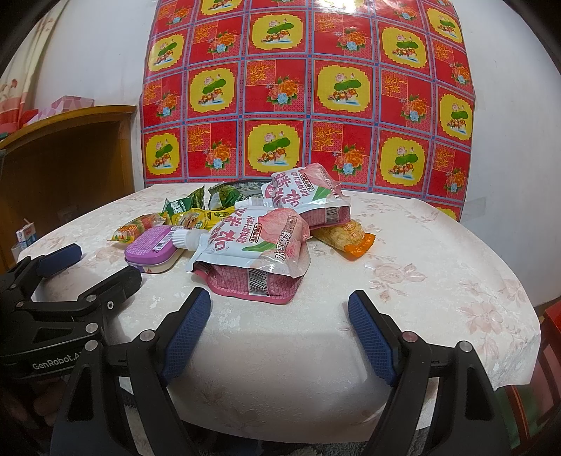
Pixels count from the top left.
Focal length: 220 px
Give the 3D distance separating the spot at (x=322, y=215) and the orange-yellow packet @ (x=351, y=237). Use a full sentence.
The straight-line distance between the spot at (x=322, y=215) and the orange-yellow packet @ (x=351, y=237) is 35 millimeters.
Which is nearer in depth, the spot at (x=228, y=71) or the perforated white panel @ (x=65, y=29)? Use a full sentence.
I can't answer that: there isn't a perforated white panel in the photo.
